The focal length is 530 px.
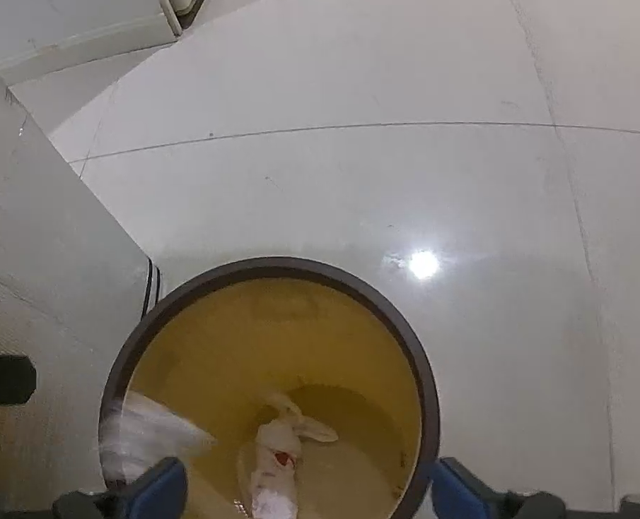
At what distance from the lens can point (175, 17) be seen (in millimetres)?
977

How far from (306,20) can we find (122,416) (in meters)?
0.840

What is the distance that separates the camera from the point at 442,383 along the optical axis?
58.5 cm

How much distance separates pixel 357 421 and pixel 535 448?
20.8 centimetres

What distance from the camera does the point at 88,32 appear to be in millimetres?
954

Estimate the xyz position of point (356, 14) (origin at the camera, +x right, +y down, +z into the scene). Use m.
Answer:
(0.070, -0.477, 0.939)

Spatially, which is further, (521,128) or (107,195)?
(107,195)

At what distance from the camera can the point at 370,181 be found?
737 mm

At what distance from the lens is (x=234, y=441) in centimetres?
53.5

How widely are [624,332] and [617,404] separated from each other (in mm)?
94

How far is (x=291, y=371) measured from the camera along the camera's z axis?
1.753ft

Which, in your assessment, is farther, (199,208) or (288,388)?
(199,208)

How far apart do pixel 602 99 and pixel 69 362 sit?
2.811 ft

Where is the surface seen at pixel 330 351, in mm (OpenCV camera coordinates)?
(10, 87, 495)

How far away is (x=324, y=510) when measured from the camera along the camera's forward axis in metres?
0.526

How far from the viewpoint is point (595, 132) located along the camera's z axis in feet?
2.393

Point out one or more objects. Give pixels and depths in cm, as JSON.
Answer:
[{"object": "round bin", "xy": [426, 412], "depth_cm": 32.2}, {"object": "glossy pale tiled floor", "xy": [479, 186], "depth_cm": 70.7}]

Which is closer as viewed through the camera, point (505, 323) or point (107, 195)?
point (505, 323)
